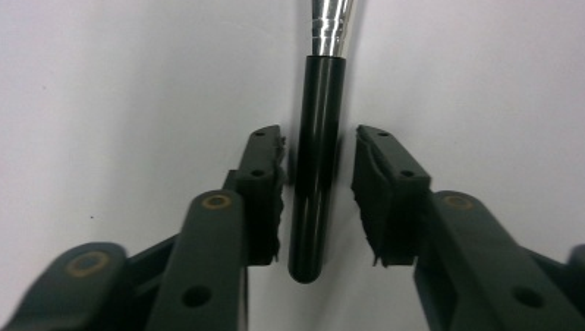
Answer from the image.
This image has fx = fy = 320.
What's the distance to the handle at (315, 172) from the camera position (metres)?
About 0.096 metres.
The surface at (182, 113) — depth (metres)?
About 0.111 metres.
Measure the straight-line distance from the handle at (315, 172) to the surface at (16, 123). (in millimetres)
About 109 millimetres.
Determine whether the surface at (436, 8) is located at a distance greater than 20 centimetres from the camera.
No.
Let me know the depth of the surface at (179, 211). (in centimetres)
About 12.1 centimetres.
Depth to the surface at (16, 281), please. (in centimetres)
About 13.3 centimetres.
